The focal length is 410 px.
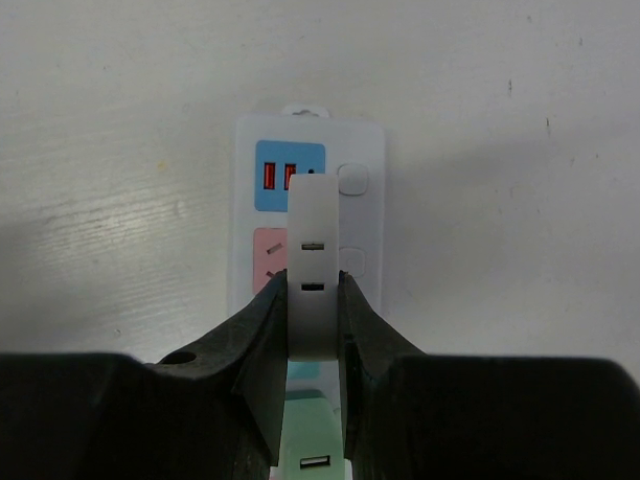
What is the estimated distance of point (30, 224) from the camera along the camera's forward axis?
0.674 feet

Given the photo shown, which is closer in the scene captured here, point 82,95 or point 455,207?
point 82,95

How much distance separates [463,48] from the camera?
24.5cm

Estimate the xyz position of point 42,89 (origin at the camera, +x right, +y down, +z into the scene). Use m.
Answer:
(-0.137, -0.074, 0.203)

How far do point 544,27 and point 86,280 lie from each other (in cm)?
30.9

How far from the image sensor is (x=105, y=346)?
215mm

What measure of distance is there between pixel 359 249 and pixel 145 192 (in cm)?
11.4

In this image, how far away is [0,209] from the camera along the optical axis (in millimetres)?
203

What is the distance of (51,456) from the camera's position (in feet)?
0.100

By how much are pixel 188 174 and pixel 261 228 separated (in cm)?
5.6

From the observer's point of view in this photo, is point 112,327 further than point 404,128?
No

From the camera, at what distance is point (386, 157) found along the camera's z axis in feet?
0.784

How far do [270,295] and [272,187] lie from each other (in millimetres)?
90

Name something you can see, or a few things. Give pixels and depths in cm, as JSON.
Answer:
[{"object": "plug", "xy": [313, 221], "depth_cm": 12.9}, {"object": "pink socket", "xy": [260, 259], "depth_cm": 19.8}, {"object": "blue USB panel", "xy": [274, 176], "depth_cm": 19.6}, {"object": "power strip", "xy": [365, 231], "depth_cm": 20.7}]

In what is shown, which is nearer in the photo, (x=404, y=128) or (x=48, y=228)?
(x=48, y=228)

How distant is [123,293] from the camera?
0.215 meters

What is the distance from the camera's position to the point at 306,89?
228 mm

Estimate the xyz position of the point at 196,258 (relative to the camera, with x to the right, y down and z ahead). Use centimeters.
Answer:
(-6.6, 1.0, 22.1)
